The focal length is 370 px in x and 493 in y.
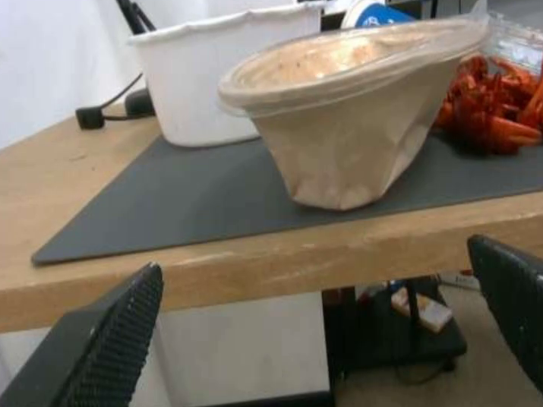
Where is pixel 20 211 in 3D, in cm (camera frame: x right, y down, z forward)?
(-22.1, 0.6, 32.9)

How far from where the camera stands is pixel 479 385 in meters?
1.018

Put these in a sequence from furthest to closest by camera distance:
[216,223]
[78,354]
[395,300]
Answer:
[395,300], [216,223], [78,354]

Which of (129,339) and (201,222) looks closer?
(129,339)

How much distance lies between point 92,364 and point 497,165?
0.787ft

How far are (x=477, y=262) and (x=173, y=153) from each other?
33.2 centimetres

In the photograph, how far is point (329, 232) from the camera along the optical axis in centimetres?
20.2

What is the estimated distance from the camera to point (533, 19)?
2503 millimetres

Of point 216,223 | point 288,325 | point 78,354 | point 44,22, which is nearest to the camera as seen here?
point 78,354

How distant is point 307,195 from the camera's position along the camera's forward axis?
0.217 m

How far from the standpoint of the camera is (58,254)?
237mm

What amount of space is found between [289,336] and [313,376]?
121mm

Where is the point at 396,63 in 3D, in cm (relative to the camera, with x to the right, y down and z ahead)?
(5.2, -4.4, 15.4)

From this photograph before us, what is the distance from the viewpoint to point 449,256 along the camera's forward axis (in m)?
0.189

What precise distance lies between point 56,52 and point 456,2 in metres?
2.422

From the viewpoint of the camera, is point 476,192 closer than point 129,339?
No

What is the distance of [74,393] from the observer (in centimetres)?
7.6

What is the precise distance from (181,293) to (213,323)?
831 millimetres

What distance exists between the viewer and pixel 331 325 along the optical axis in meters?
1.176

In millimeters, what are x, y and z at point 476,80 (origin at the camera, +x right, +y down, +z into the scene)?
(183, -82, 326)

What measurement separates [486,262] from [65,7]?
0.901 m

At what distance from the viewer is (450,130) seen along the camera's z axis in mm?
284

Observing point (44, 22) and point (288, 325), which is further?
point (288, 325)
